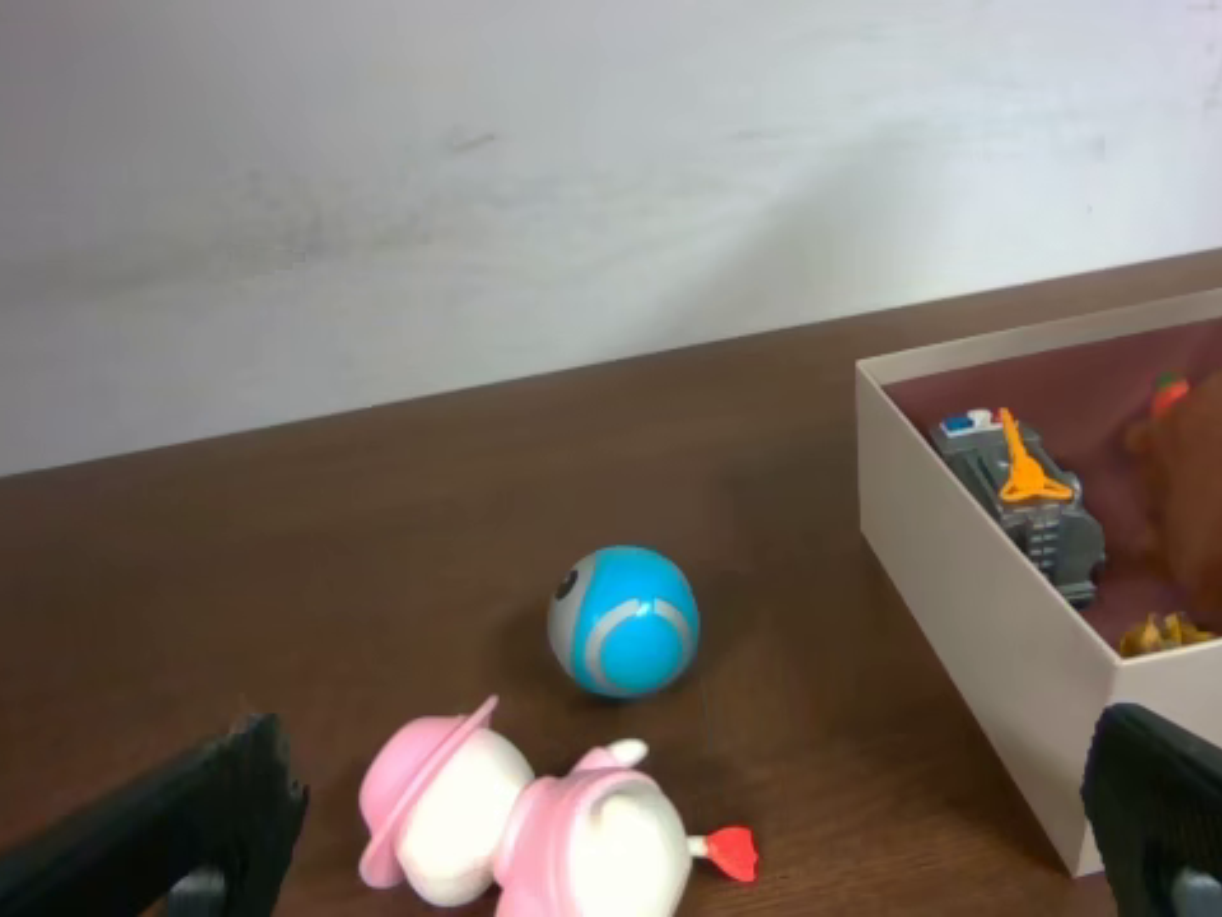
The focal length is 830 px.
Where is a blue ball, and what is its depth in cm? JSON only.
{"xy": [622, 602], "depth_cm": 30.3}
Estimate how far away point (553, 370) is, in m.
0.630
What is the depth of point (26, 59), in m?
0.483
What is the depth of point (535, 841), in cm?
23.6
